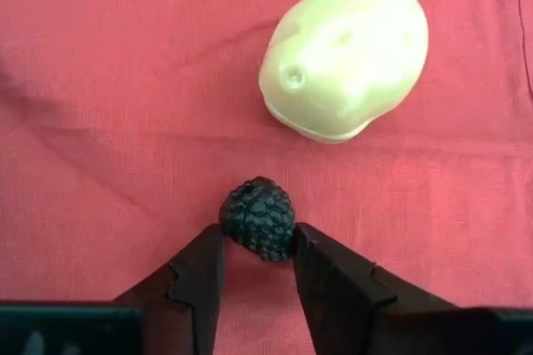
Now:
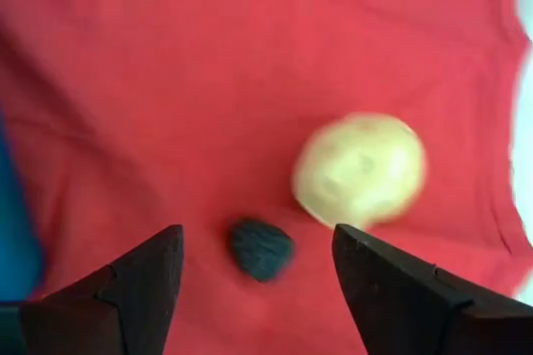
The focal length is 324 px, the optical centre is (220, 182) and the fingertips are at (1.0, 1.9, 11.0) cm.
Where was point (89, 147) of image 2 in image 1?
[7, 98]
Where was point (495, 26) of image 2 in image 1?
out of view
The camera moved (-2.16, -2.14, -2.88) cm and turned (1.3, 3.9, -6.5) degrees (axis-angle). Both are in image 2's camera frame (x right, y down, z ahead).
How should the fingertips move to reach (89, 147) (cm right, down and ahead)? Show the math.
Match in image 1: (7, 98)
Lens distortion: small
With the camera's turn undone = (7, 98) rotated by (-1.3, -3.9, 6.5) degrees = (-13, 76)
Shift in x = -13 - 89 = -102 px
Pixels from centre = -13 - 220 = -233 px
Depth = (focal length * move right - pixels from centre * move ahead) / shift = (324 * (-2.16) - (-233) * (-2.88)) / (-102) = (-699.84 - 671.04) / (-102) = -1370.88 / (-102) = 13.4 cm
Right of the camera = (x - centre x) * depth / focal length = (89 - 220) * 13.4 / 324 = -5.4 cm
Down from the camera = (y - centre y) * depth / focal length = (147 - 182) * 13.4 / 324 = -1.4 cm
Offset = (right, down, depth) - fingertips = (-5.4, -1.4, 13.4) - (1.0, 1.9, 11.0) = (-6.4, -3.3, 2.4) cm
Between the fingers? no
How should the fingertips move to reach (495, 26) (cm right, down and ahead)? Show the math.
Match in image 1: out of view, so can't triangulate
Estimated depth ~ 18.3 cm
Right of the camera ~ 15.8 cm
Down from the camera ~ -9.0 cm
Offset = (right, down, depth) - fingertips = (15.8, -9.0, 18.3) - (1.0, 1.9, 11.0) = (14.8, -10.9, 7.3) cm
Between the fingers? no
